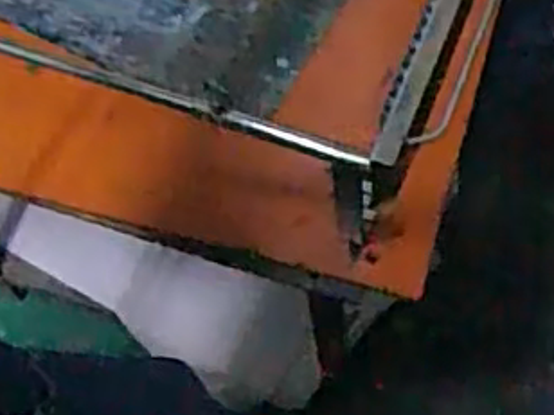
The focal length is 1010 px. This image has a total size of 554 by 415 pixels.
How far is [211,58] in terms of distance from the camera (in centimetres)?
103.9

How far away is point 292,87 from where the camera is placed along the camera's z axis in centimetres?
100.7

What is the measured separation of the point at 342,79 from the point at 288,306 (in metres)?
0.418

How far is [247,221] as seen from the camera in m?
0.954

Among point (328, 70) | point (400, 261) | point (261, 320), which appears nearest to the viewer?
point (400, 261)

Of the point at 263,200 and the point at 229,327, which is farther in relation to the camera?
the point at 229,327

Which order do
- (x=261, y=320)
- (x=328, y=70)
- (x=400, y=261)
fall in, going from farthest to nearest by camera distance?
1. (x=261, y=320)
2. (x=328, y=70)
3. (x=400, y=261)

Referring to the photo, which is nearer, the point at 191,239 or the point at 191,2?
the point at 191,239

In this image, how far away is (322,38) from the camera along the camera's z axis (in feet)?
3.361

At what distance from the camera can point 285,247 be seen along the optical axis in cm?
93.6

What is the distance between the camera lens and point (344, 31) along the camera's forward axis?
1024 millimetres

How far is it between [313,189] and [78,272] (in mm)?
507

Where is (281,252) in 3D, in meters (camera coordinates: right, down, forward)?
(0.004, 0.041, 0.935)

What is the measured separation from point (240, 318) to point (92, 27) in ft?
1.478

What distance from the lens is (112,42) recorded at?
3.480 ft

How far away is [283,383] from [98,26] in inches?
20.77

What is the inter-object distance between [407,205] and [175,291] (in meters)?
0.518

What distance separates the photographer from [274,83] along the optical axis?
101.3 centimetres

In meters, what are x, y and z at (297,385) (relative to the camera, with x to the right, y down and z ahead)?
(0.027, 0.229, 1.315)

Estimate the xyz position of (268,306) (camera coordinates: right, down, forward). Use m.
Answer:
(-0.010, 0.128, 1.324)

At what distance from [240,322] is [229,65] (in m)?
0.422

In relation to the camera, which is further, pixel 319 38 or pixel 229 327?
pixel 229 327

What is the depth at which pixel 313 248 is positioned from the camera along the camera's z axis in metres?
0.930
